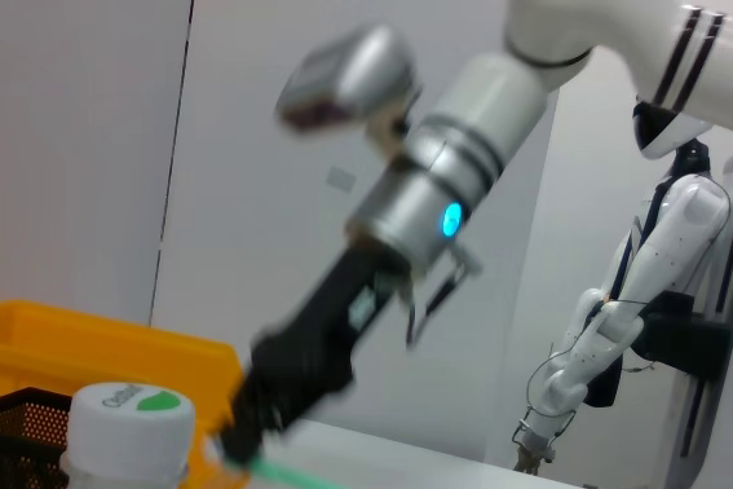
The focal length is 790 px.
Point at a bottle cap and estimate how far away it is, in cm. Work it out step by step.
Location: (131, 430)
Edges: (68, 424), (190, 439)
Apparent span = √((190 - 68)² + (439 - 424)²) = 123 px
Physical span ≈ 3.0 cm
Depth = focal length · physical span / apparent span = 790 · 3.0 / 123 = 19.3 cm
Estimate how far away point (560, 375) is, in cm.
173.8
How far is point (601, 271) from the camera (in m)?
2.236
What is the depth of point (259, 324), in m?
0.847
